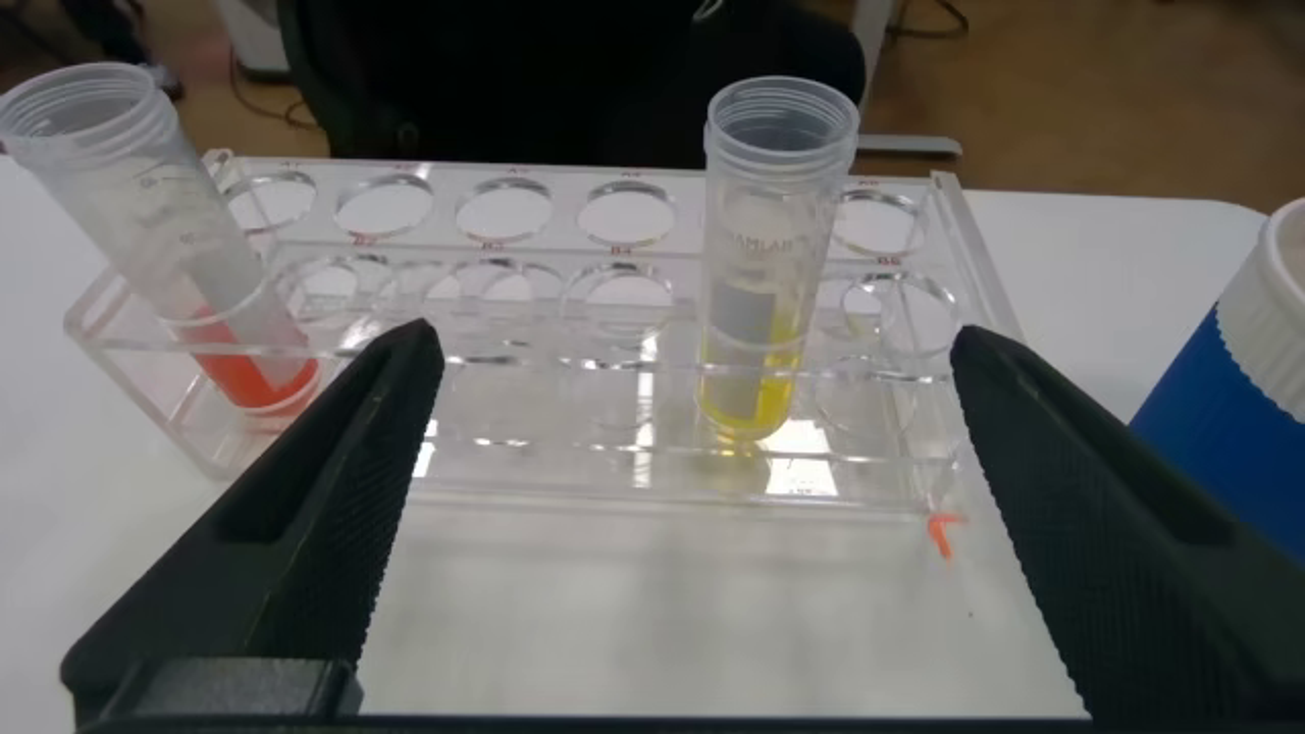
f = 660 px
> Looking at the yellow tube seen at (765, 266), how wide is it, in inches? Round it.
roughly 1 in
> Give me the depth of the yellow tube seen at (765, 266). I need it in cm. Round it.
roughly 16 cm
